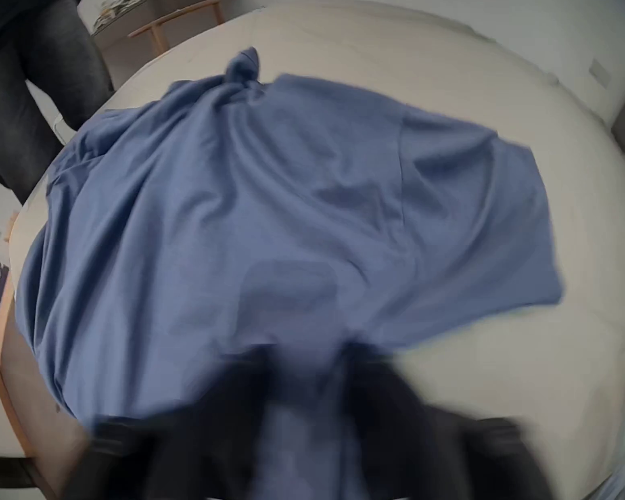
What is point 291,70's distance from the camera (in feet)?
0.912

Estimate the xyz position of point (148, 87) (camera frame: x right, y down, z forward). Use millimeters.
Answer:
(-305, -305, 283)

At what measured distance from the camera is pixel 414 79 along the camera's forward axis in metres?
0.292

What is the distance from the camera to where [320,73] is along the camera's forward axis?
0.273m

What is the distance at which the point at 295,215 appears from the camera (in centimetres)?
15.6

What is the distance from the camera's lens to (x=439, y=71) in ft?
1.099

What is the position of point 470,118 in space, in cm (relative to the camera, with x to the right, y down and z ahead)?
(23.2, -18.9, 24.7)

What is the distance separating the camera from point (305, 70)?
10.93 inches

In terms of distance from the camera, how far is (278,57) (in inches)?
12.21

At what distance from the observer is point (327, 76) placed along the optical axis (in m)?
0.269

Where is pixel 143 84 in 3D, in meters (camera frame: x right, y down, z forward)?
(-0.338, -0.333, 0.295)

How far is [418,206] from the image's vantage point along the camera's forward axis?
15.1cm
